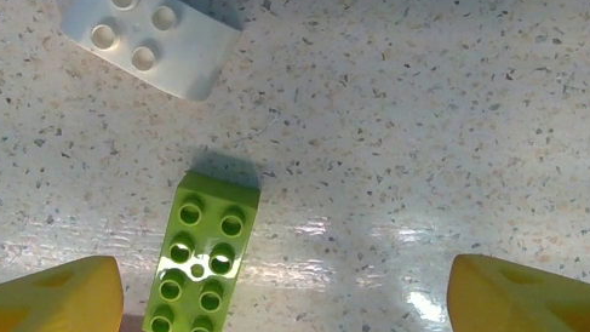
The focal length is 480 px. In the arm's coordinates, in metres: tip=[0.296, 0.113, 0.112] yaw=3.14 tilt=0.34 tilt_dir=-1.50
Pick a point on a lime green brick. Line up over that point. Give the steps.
Lime green brick: pixel (200, 259)
Going straight down, the gripper lands at: (288, 158)
Offset right in the picture ~ -0.034 m
Offset up in the picture ~ -0.035 m
Picture right, in the arm's axes = (cos(yaw), sin(yaw)) = (cos(3.14), sin(3.14)) = (-1.000, 0.002)
Picture up, in the arm's axes = (-sin(yaw), cos(yaw)) = (-0.002, -1.000)
Move = offset right * picture right + offset up * picture up = -0.034 * (-1.000, 0.002) + (-0.035) * (-0.002, -1.000) = (0.034, 0.035) m
New position = tip + move = (0.296, 0.113) + (0.034, 0.035) = (0.330, 0.148) m
Distance to move = sqrt(0.034**2 + 0.035**2) = 0.049 m
Lined up already (within 0.02 m)? 0.049 >= 0.02, so no
